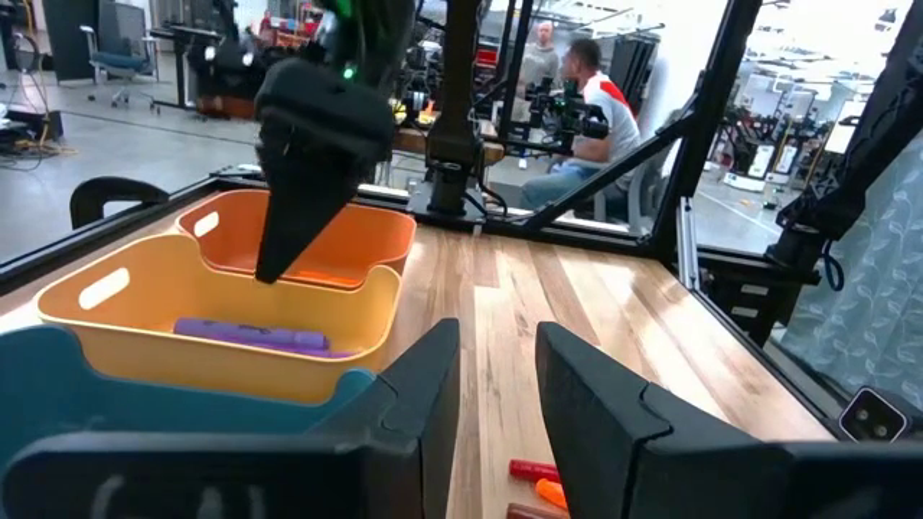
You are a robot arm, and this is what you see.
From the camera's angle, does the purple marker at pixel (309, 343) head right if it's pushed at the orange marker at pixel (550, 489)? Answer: yes
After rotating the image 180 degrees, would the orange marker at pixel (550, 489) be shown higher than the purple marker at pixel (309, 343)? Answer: yes
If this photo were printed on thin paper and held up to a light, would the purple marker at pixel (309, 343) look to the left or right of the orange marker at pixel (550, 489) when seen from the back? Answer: right
